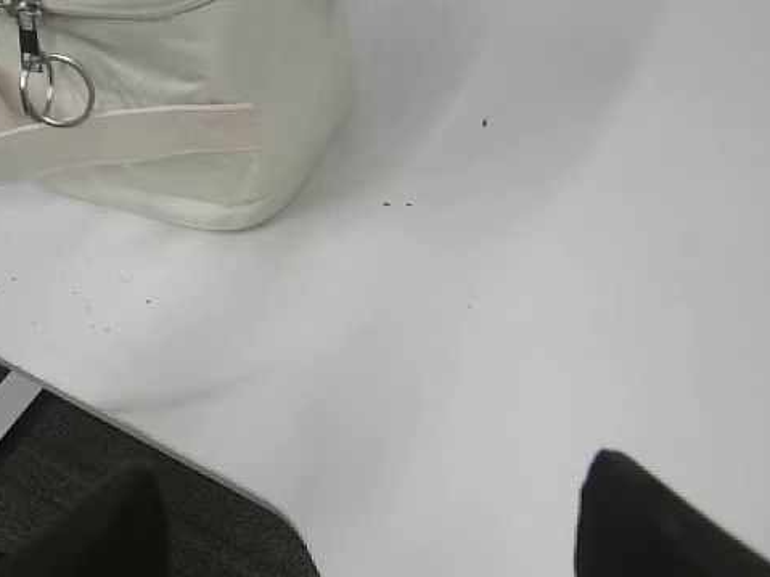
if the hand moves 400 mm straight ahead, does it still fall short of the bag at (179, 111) no
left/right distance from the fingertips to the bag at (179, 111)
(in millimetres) left: 75 mm
